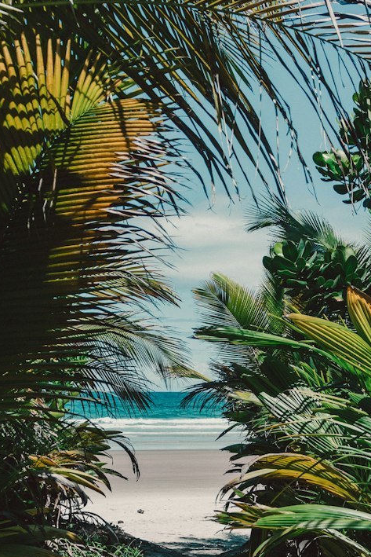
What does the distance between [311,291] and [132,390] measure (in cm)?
399

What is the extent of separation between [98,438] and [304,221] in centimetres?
275

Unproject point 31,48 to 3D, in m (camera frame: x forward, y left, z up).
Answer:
(2.01, 0.41, 0.59)

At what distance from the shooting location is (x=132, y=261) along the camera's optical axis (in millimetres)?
2168

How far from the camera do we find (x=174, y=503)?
11.0 meters

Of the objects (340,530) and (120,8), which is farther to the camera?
(340,530)

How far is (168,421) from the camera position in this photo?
36057 mm

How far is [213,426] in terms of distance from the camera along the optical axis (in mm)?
36089

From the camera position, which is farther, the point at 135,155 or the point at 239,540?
the point at 239,540

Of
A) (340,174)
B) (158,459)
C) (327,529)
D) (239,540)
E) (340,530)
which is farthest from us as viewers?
(158,459)

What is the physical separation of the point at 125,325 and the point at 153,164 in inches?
22.9

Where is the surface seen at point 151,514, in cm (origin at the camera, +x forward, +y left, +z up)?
(979, 48, -332)

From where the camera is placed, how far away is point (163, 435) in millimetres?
30998

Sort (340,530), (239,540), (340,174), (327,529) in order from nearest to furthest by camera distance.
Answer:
(327,529)
(340,530)
(340,174)
(239,540)

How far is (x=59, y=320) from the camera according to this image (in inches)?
76.9

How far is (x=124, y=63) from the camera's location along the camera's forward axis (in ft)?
6.36

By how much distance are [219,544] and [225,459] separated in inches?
573

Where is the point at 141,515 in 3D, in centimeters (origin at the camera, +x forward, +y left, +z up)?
(956, 61, -327)

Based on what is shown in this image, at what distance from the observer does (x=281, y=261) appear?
109 inches

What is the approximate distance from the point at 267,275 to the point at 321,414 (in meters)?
4.71

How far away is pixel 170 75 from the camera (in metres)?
1.99

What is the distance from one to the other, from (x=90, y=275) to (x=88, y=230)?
4.8 inches
